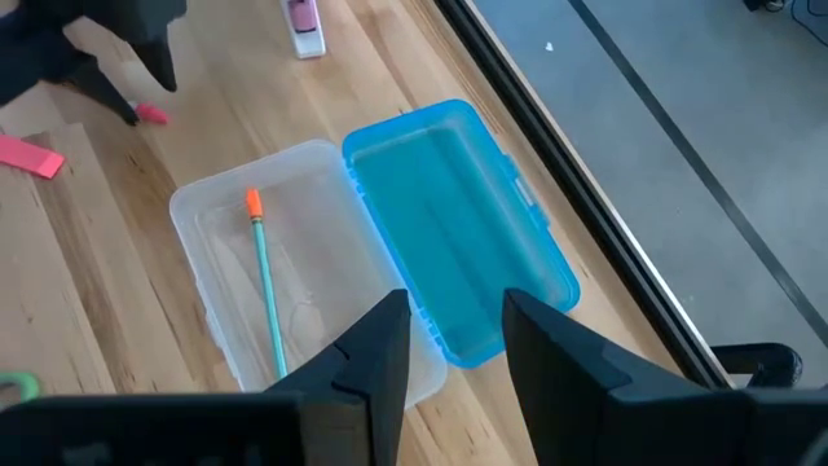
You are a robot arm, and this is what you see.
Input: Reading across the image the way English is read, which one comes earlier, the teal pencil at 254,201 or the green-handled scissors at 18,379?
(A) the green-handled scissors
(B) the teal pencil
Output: (A) the green-handled scissors
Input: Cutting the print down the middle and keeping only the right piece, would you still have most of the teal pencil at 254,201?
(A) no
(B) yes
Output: (A) no
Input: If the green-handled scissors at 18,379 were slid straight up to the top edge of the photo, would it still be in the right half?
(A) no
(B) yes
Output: (A) no
